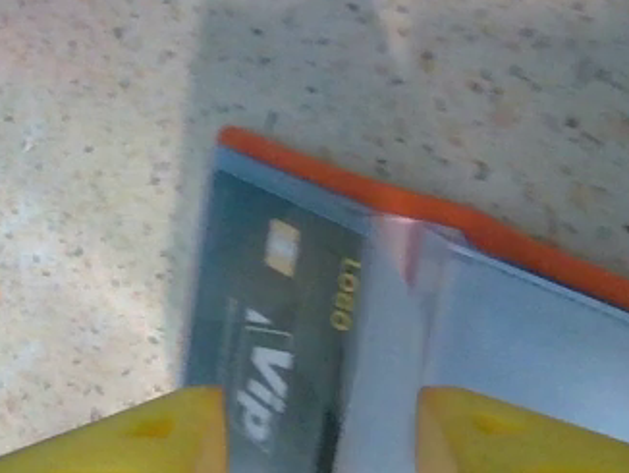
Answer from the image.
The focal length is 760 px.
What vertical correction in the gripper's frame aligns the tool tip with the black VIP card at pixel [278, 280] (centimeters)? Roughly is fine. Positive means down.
3

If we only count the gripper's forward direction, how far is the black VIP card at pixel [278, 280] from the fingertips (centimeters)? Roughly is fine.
7

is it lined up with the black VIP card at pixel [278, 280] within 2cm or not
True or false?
False.

